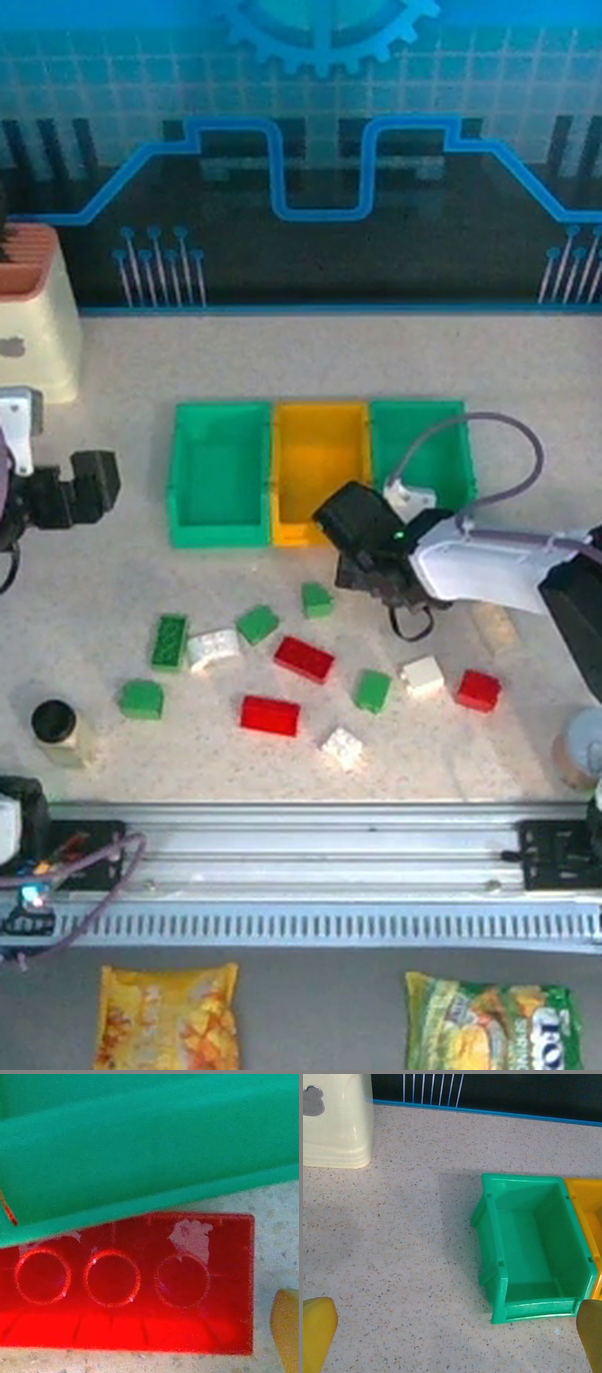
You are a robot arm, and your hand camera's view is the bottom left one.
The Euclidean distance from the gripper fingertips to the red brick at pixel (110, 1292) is 0.010 metres.
